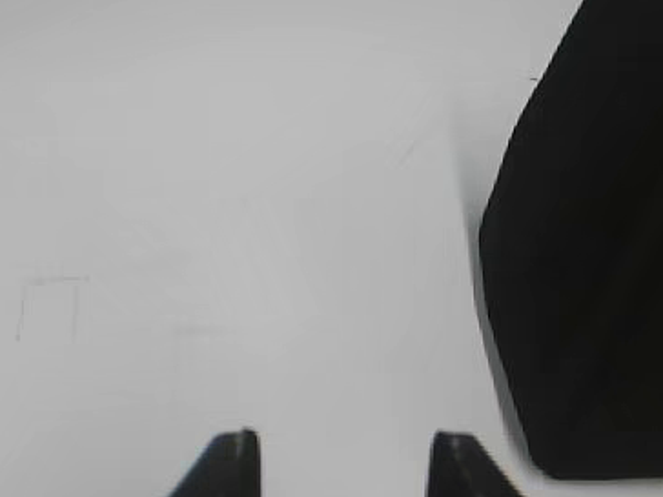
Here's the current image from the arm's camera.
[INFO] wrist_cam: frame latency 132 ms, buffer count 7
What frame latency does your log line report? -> 132 ms
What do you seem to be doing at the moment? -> Hovering over a pale surface
Do you think the spot at pixel x=316, y=119 or the spot at pixel x=434, y=421 is closer to the camera? -> spot at pixel x=434, y=421
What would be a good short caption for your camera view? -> Black object beside a faintly marked white surface
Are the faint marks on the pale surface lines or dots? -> Lines
Along the viewing direction, how far away is the spot seen at x=652, y=212? Report lengths in centimeters. No need to be exact. Digits only. -> 24
